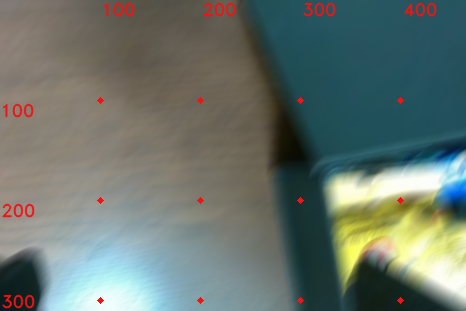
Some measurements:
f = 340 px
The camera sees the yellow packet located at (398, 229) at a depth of 0.228 m.
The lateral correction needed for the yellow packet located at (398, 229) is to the right.
